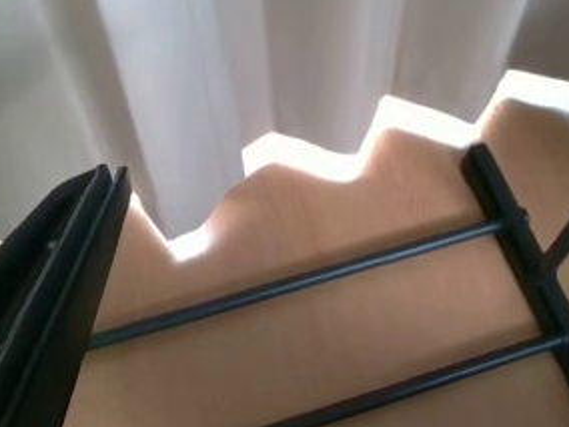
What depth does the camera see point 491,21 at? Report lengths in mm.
756 mm.
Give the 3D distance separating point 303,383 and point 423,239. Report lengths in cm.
24.8 cm.
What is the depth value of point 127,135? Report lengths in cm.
65.8 cm.
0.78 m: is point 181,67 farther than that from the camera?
No.
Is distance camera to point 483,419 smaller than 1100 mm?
Yes.
